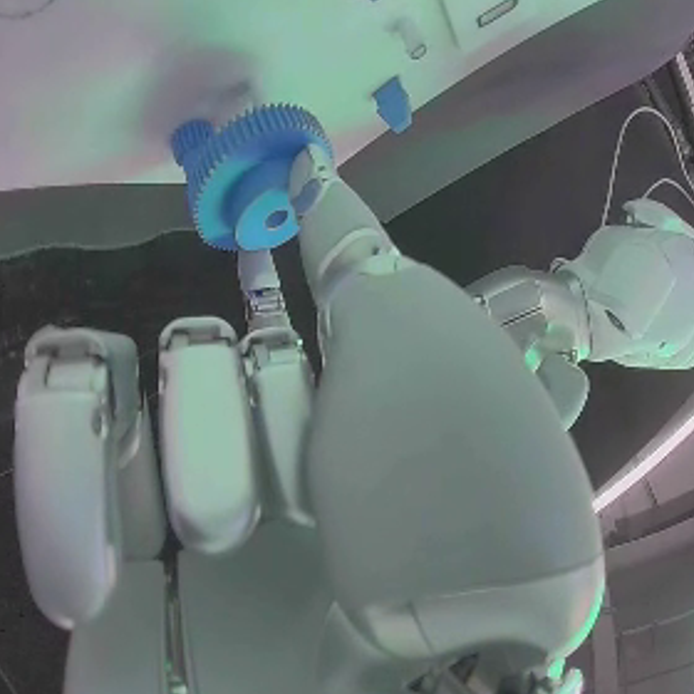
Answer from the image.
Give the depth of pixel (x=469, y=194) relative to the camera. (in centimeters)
approximately 60.6 centimeters

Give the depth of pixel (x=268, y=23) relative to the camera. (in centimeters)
approximately 10.4 centimeters

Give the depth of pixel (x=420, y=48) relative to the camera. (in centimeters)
approximately 13.4 centimeters

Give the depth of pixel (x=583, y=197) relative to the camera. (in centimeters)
approximately 55.2 centimeters

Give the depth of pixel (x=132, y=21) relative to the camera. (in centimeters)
approximately 7.2 centimeters

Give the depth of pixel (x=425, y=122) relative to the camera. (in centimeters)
approximately 27.3 centimeters

